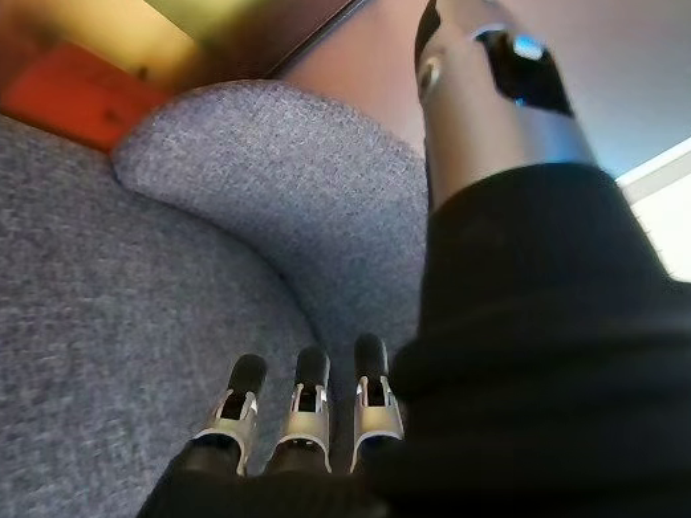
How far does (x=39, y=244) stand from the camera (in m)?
0.388

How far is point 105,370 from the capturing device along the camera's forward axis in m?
0.376

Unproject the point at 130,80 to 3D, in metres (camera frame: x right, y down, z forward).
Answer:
(-0.504, -0.420, 0.957)

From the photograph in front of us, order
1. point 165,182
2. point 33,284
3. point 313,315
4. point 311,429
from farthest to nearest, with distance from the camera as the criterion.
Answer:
point 313,315 > point 165,182 > point 33,284 > point 311,429

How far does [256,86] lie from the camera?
556 mm

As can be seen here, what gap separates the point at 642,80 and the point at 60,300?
3.413 ft

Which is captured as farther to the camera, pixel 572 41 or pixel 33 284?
pixel 572 41

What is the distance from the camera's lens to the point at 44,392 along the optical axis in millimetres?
329

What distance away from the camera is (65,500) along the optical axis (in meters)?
0.303

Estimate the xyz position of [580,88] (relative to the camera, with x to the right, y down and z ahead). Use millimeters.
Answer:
(490, -358, 863)

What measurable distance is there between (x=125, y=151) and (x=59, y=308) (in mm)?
240

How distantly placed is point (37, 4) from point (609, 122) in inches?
43.75

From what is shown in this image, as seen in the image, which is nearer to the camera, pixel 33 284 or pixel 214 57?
pixel 33 284

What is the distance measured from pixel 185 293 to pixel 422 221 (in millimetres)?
442

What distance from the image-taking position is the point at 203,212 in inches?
25.02

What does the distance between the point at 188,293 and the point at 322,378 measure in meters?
0.441

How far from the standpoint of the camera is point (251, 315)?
61.5cm

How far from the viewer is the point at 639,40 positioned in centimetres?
82.7

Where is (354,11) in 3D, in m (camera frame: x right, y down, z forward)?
(0.024, -0.642, 1.061)

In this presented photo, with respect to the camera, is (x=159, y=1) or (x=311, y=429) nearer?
(x=311, y=429)

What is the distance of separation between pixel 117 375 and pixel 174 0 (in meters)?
0.805

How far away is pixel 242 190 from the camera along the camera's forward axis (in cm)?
63.5

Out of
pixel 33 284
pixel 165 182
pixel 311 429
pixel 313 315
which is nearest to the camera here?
pixel 311 429
